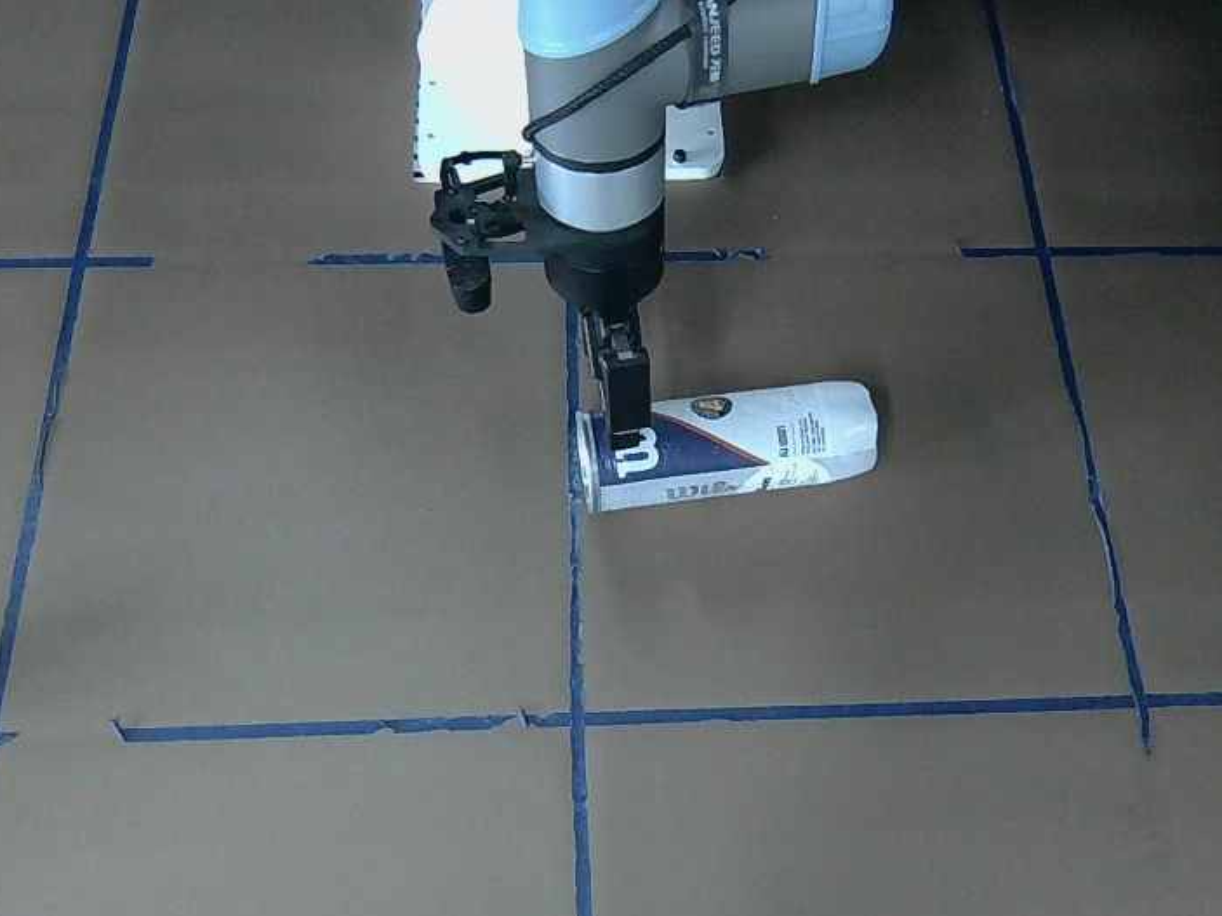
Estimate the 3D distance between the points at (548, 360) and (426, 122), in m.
0.25
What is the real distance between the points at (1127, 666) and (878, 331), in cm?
32.8
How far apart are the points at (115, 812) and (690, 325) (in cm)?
55.5
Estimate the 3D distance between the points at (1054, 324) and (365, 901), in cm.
69.9
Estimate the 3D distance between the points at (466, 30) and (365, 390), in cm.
34.4
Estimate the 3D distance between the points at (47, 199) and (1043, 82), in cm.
87.5
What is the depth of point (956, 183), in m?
1.05
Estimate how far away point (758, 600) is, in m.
0.88
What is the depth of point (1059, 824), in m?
0.82
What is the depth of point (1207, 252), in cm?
102.7
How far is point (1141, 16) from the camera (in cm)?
113.6
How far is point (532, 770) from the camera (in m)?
0.82
